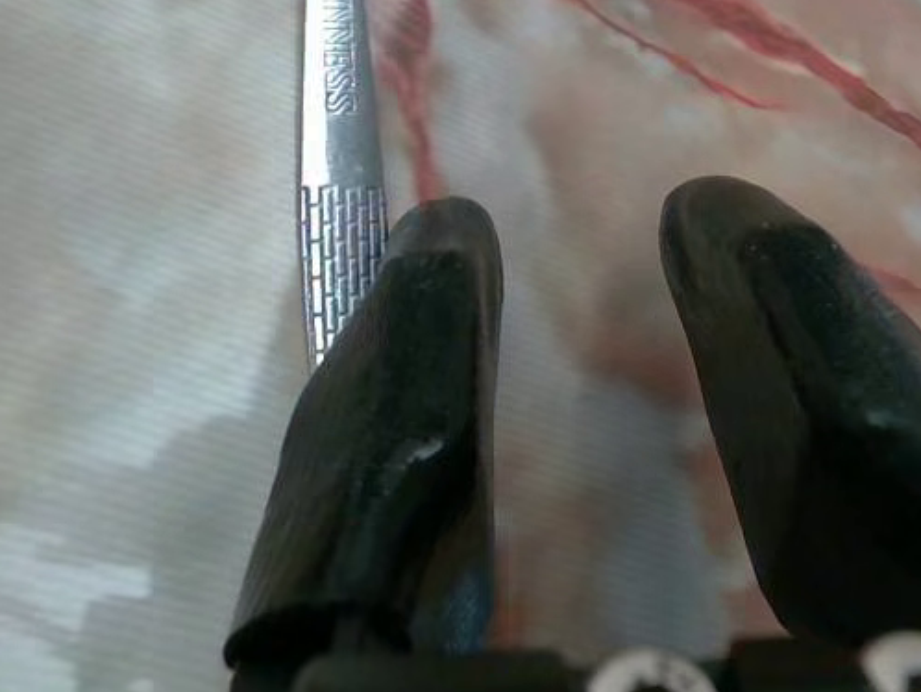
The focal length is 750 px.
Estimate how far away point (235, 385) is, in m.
0.09
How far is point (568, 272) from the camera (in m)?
0.11
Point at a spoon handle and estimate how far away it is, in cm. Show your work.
Pixel: (333, 74)
Edges: (302, 89), (372, 89)
Size in pixels = 372 - 302 = 70 px
True size ≈ 1.0 cm
Depth = focal length × true size / size in pixels = 750 × 1.0 / 70 = 10.7 cm
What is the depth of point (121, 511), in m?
0.09
